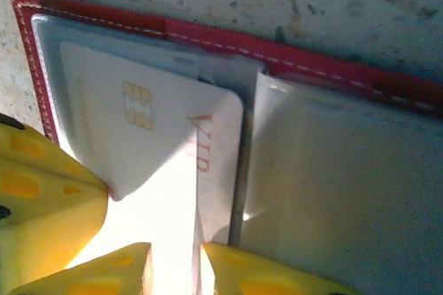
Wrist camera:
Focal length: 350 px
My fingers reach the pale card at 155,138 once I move 0.2 in to the left, 1.3 in up and 0.3 in forward.
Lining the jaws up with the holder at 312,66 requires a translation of 0.9 in to the right and 2.2 in up.
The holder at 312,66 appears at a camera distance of 2.2 in.
